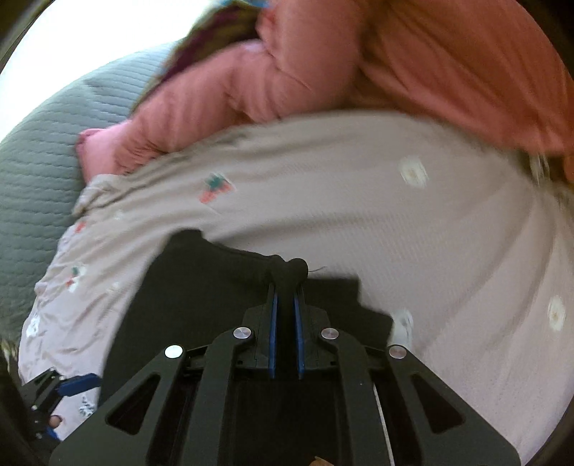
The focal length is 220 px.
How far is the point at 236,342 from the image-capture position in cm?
7.0

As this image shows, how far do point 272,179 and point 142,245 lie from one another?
225 mm

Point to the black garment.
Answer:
(201, 286)

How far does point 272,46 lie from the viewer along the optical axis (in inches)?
10.31

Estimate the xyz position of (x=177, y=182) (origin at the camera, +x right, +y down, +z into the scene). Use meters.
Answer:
(-0.206, -0.101, 0.376)

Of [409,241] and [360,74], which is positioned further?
[360,74]

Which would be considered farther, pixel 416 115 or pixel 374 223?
pixel 416 115

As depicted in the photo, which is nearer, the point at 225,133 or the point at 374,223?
the point at 374,223

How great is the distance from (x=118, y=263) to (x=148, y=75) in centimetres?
115.0

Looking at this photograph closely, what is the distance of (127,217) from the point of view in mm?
396

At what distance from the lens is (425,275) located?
154 millimetres

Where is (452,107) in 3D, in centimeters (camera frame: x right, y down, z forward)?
(23.7, -18.2, 20.3)

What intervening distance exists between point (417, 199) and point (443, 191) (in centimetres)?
3.7

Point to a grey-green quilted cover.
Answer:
(36, 161)

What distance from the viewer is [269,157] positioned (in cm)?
32.8

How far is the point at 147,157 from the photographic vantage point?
0.42 metres

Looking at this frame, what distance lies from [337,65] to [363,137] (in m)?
0.12

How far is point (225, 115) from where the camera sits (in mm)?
365

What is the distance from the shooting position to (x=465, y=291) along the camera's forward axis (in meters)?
0.13
